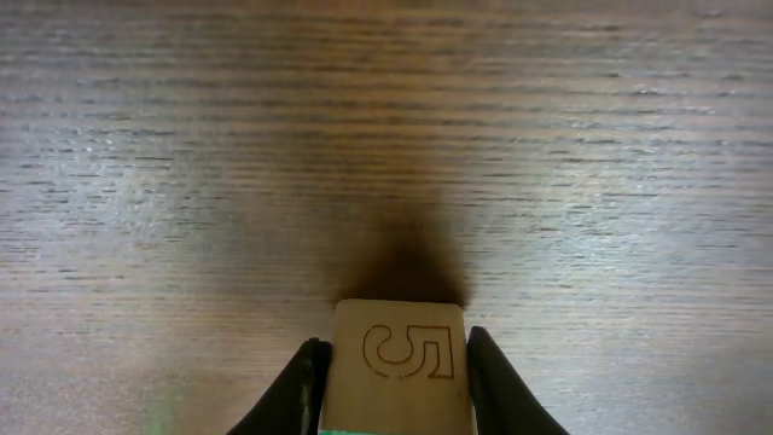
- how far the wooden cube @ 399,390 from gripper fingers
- 0.018 metres.
